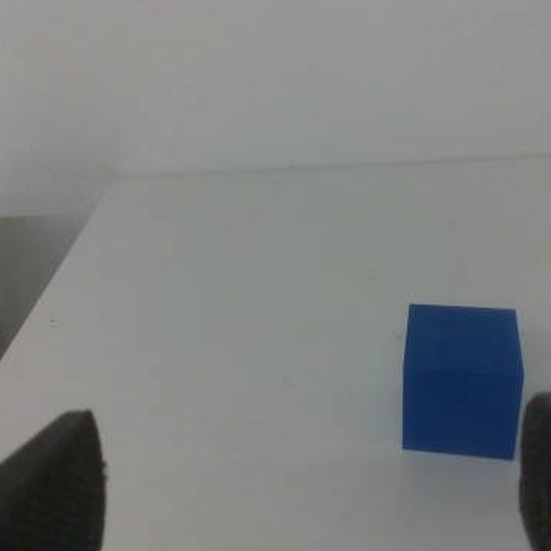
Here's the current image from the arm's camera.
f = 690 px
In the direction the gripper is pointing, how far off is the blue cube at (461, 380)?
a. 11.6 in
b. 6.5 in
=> b.
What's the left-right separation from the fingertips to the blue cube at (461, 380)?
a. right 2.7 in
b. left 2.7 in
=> a.
